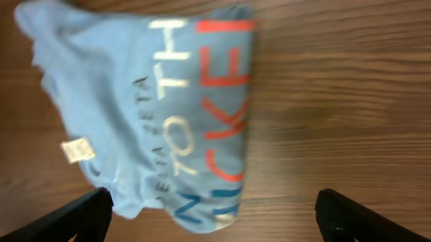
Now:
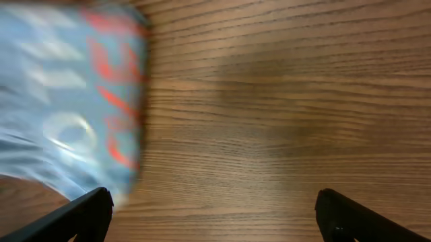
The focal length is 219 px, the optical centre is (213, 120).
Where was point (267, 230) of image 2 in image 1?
[281, 215]
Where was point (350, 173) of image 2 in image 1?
[370, 154]
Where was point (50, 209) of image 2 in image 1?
[59, 199]
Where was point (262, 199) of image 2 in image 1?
[278, 183]
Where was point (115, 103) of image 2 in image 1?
hidden
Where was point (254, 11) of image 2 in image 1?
out of view
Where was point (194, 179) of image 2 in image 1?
hidden
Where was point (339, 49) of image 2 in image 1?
[363, 23]
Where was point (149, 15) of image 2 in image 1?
out of view
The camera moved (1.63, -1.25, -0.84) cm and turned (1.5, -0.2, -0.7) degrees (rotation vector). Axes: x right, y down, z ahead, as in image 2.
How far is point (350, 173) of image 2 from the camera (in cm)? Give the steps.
In image 1: (370, 154)
Lens distortion: small
With the camera's turn undone = (370, 154) rotated by (-1.5, 0.2, 0.7) degrees = (371, 162)
Parallax in x = 371 − 350 = 21 px
Pixels from centre = 371 − 213 = 158 px
Depth = (focal length × move right − pixels from centre × move ahead) / parallax = (219 × 1.63 − 158 × (-0.84)) / 21 = (356.97 − (-132.72)) / 21 = 489.69 / 21 = 23.3 cm
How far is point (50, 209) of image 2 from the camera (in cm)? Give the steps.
In image 1: (59, 199)
Lens distortion: small
With the camera's turn undone = (59, 199) rotated by (-1.5, 0.2, 0.7) degrees = (58, 203)
Parallax in x = 58 − 50 = 8 px, too small to triangulate
Estimated depth ≈ 33.9 cm
